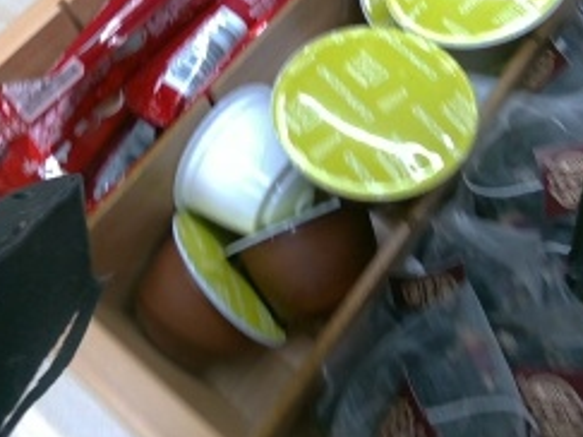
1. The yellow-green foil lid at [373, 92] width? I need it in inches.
2.0 in
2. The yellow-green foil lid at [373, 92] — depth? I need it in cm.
13.8 cm
